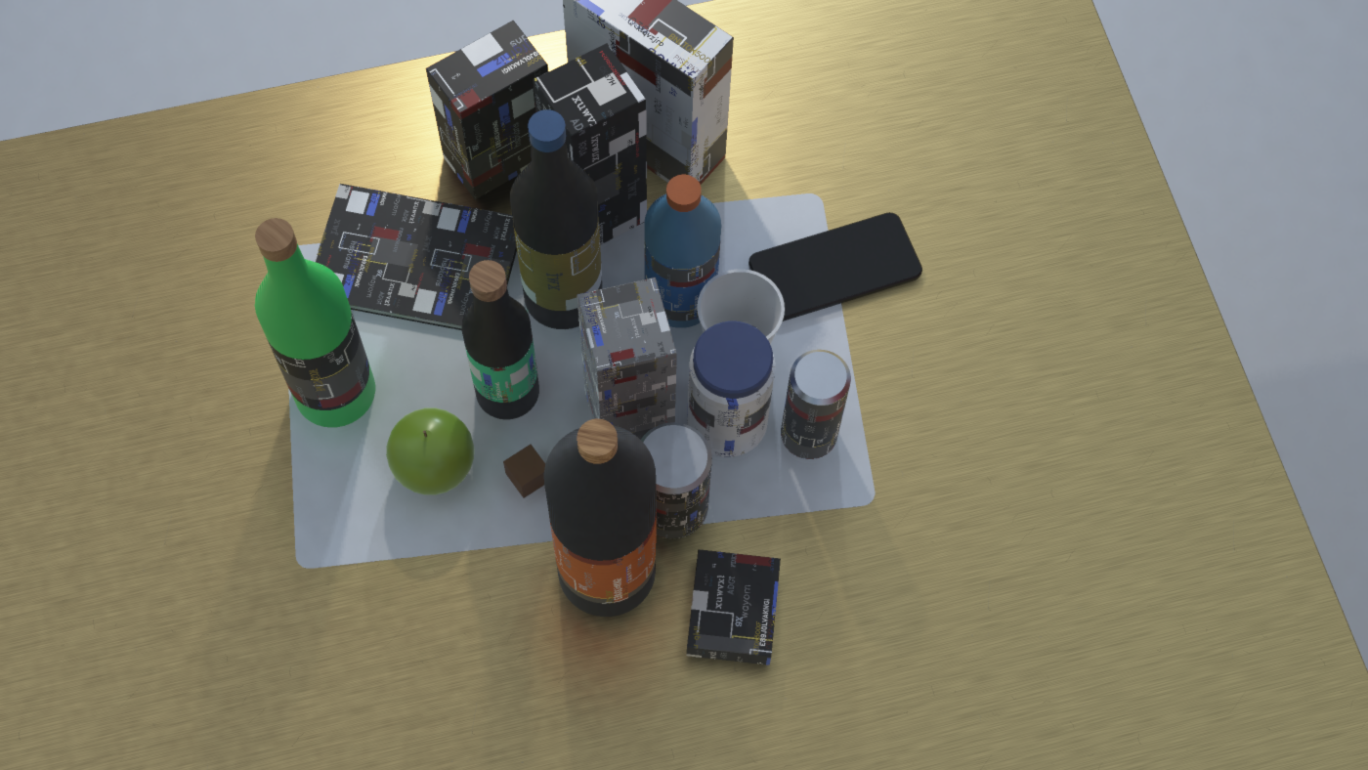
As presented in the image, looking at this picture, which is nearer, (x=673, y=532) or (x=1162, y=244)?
(x=673, y=532)

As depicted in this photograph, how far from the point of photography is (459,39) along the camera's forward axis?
2.71 m

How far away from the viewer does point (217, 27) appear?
106.56 inches

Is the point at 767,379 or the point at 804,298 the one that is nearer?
the point at 767,379

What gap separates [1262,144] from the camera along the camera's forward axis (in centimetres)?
265.2

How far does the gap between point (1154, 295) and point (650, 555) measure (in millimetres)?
579

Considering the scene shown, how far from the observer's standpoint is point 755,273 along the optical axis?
1.68 metres

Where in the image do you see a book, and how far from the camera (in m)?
[411, 253], 1.764 m

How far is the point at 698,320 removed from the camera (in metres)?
1.74

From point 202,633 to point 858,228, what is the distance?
2.370 feet

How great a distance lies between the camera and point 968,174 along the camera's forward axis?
71.82 inches

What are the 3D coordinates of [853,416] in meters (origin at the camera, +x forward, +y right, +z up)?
(1.714, 0.159, -0.030)

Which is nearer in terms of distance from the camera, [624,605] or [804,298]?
[624,605]

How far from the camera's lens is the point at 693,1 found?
2739 millimetres

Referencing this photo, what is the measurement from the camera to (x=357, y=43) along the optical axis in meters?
2.70

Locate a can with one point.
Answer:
(815, 404)

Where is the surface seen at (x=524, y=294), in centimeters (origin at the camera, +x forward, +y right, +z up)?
(173.4, -15.1, 8.6)

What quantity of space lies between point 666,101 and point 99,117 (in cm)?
127.1

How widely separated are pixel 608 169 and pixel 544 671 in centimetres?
45.5
